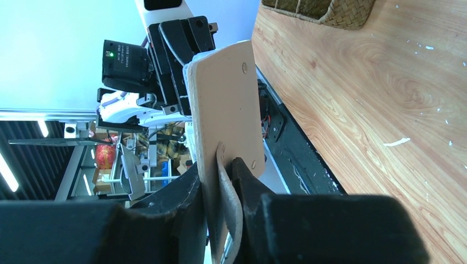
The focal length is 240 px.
Please find the distance between the woven tray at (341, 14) and the gripper's fingertips. A rough figure will do. 271 millimetres.
